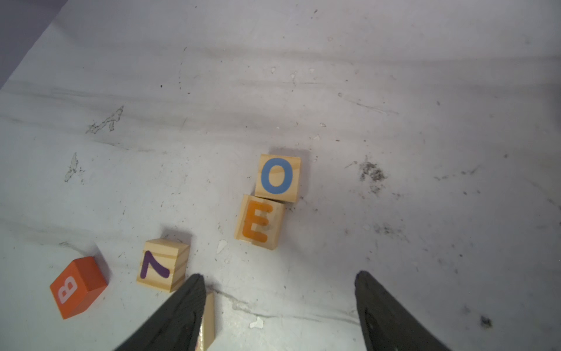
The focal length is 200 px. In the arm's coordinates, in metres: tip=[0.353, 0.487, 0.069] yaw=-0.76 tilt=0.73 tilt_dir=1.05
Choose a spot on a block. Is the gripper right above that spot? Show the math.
Block: at (79, 285)
Going straight down, the gripper lands at: (291, 264)
Offset right in the picture ≈ -0.165 m
Offset up in the picture ≈ -0.021 m
Picture right, in the arm's axes = (cos(yaw), sin(yaw)) = (cos(-0.76), sin(-0.76)) = (0.725, -0.689)
Picture up, in the arm's axes = (-sin(yaw), cos(yaw)) = (0.689, 0.725)
Move = offset right × picture right + offset up × picture up = -0.165 × (0.725, -0.689) + (-0.021) × (0.689, 0.725) = (-0.134, 0.098) m
Goal = tip + move = (0.353, 0.487) + (-0.134, 0.098) = (0.219, 0.585) m
Distance to move = √((-0.134)² + 0.098²) = 0.166 m
Lined up (within 0.02 m)? 0.166 ≥ 0.02, so no
